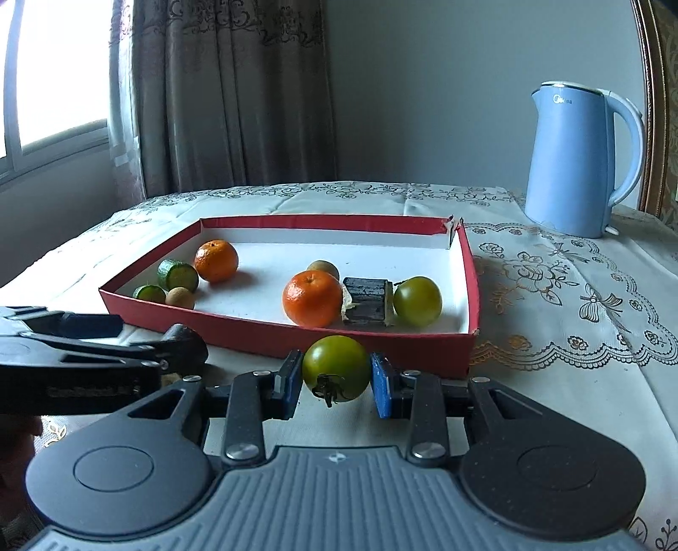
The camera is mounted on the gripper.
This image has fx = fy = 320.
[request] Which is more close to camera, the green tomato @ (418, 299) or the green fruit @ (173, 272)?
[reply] green tomato
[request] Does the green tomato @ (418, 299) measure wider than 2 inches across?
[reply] No
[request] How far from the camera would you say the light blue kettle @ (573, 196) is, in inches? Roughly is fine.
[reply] 14
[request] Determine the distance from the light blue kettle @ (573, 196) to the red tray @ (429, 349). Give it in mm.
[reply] 380
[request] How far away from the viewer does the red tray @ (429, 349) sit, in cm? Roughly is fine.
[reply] 17
